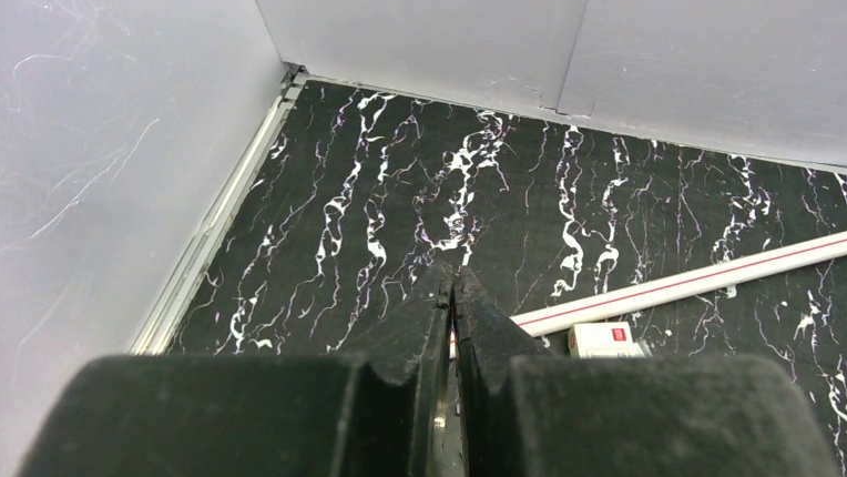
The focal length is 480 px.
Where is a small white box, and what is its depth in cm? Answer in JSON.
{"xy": [602, 340], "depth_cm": 45.0}
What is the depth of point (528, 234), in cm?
54.9
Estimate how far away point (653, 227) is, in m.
0.555
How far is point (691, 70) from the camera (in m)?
0.539
